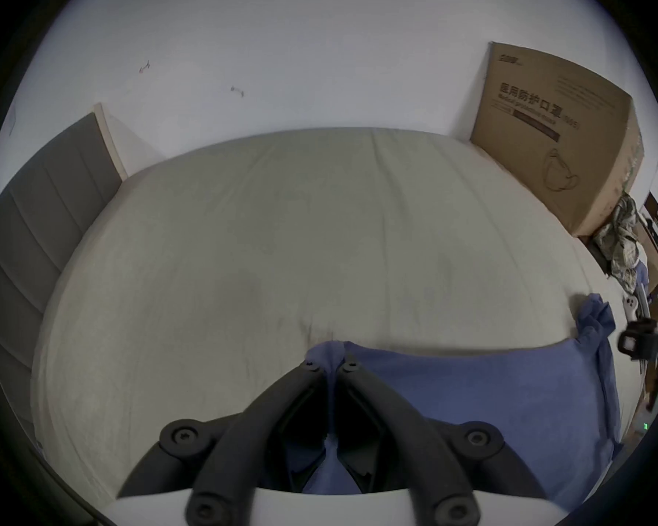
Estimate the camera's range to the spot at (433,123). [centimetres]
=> 62.2 centimetres
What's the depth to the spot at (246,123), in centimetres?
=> 57.7 centimetres
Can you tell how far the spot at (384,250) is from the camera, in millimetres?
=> 254 millimetres
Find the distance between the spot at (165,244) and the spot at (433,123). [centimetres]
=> 91.5 centimetres
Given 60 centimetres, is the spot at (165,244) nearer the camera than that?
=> yes
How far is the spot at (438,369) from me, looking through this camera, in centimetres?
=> 15.4 centimetres
